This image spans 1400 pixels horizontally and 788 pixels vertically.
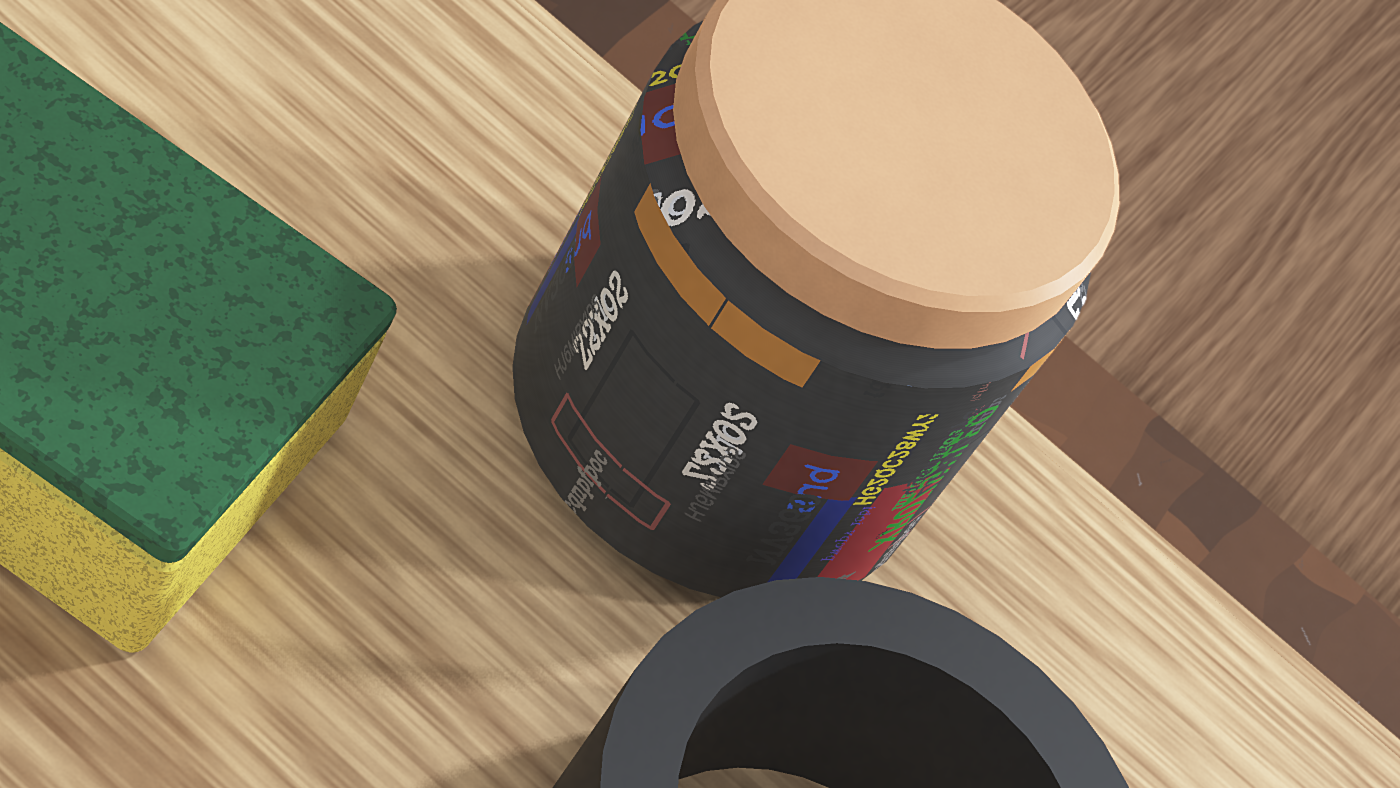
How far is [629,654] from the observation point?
1.790ft

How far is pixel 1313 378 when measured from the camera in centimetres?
258.0

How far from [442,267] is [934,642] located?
138 millimetres

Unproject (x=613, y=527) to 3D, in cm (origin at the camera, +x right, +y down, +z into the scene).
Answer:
(-1.7, 2.6, 54.7)

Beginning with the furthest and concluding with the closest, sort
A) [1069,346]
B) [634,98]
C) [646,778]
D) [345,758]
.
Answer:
1. [1069,346]
2. [634,98]
3. [345,758]
4. [646,778]

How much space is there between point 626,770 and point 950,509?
0.143 metres

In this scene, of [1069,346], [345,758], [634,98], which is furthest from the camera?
[1069,346]

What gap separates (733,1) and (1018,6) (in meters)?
2.256

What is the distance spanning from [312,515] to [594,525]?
0.054 metres

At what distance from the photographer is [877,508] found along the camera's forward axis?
0.535m

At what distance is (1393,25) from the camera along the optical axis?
292.0 cm

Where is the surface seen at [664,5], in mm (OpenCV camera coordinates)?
(-15, -163, 1204)

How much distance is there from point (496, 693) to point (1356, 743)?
18.9cm

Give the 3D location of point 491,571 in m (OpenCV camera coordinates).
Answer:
(-0.040, 0.034, 0.545)

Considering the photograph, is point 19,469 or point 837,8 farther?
point 837,8

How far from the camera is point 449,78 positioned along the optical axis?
24.14 inches

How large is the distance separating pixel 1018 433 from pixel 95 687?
212 mm

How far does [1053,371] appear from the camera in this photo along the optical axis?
45.84 inches

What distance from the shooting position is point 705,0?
8.442 ft

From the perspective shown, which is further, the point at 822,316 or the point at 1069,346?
the point at 1069,346

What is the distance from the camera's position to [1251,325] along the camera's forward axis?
259.0 cm

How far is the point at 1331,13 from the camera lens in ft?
9.495

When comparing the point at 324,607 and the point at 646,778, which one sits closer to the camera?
the point at 646,778
